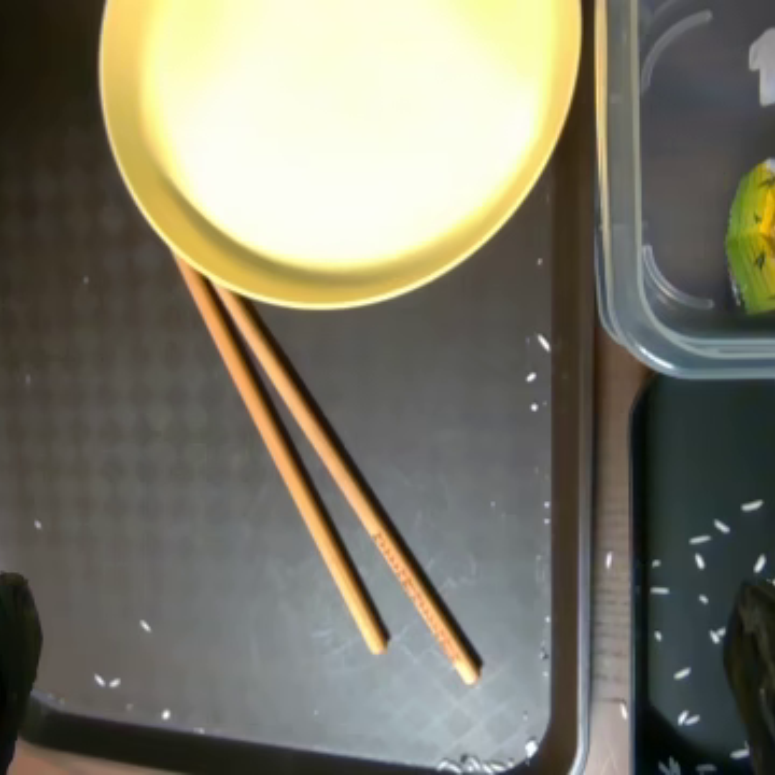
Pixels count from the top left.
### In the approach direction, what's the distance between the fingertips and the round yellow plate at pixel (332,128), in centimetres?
22.2 centimetres

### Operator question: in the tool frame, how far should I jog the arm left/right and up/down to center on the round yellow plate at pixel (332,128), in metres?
left 0.017 metres; up 0.049 metres

